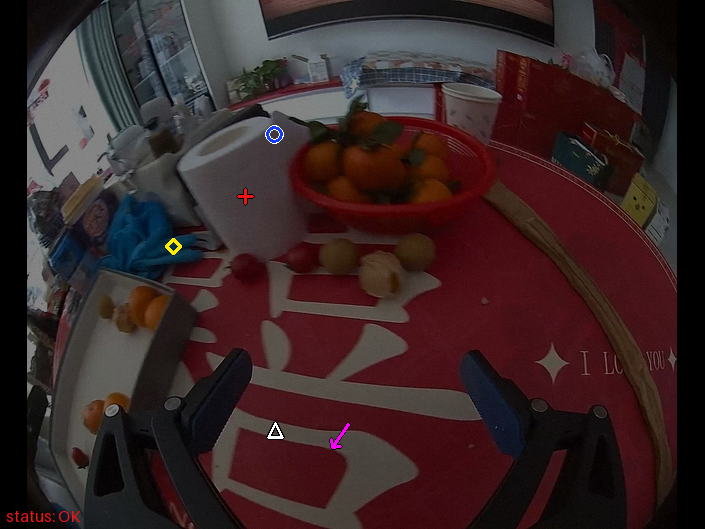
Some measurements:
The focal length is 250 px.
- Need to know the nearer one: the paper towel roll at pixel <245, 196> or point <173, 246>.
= paper towel roll at pixel <245, 196>
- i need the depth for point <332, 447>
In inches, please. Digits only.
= 4.5
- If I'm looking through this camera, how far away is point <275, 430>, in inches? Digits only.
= 4.8
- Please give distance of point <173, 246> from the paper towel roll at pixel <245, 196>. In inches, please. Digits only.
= 4.6
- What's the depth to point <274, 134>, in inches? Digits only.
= 5.7
